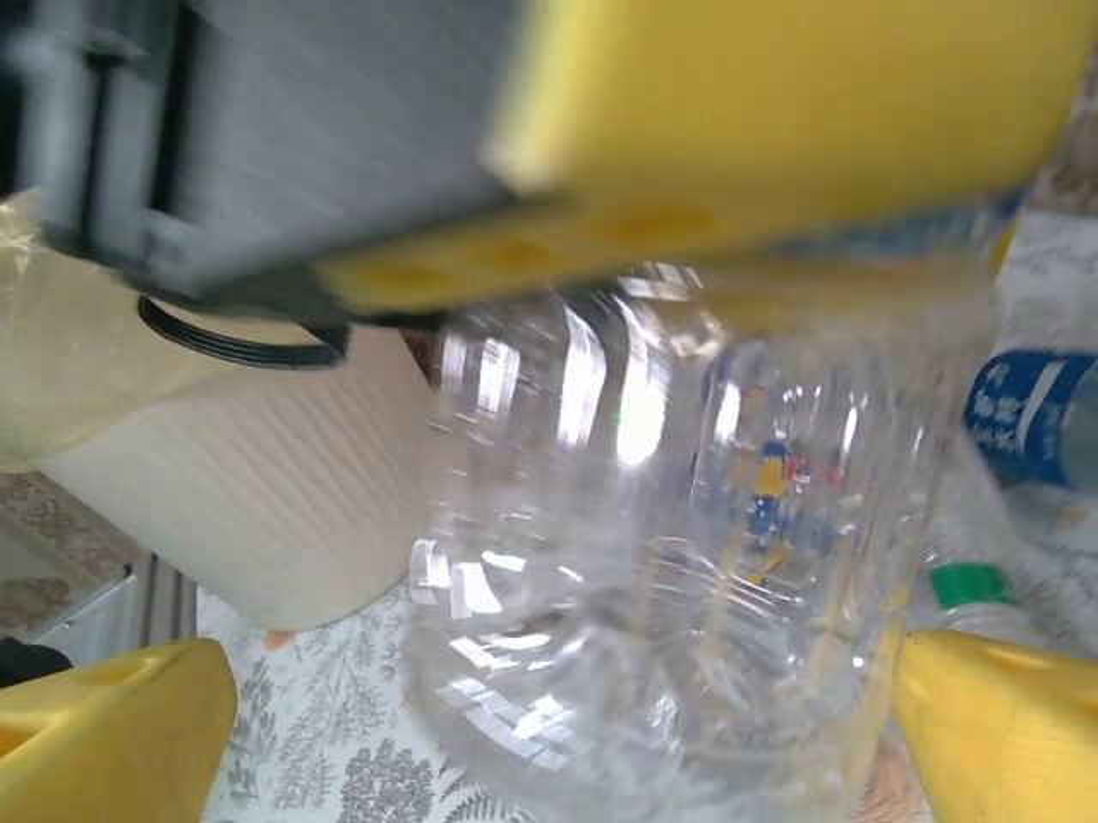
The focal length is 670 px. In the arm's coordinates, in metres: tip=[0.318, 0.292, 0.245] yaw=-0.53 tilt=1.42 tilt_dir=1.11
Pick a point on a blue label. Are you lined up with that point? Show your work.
Blue label: at (1016, 407)
Where the gripper would land if lowered vertically: (562, 666)
Offset right in the image ~ 0.161 m
Offset up in the image ~ 0.195 m
Image right, in the arm's axes = (cos(yaw), sin(yaw)) = (cos(-0.53), sin(-0.53)) = (0.863, -0.506)
Image up, in the arm's axes = (-sin(yaw), cos(yaw)) = (0.506, 0.863)
Move = offset right * image right + offset up * image up = 0.161 * (0.863, -0.506) + 0.195 * (0.506, 0.863) = (0.238, 0.087) m
Goal = tip + move = (0.318, 0.292) + (0.238, 0.087) = (0.556, 0.379) m
Length of the move = sqrt(0.238**2 + 0.087**2) = 0.253 m
Lined up (within 0.02 m)? 0.253 >= 0.02, so no
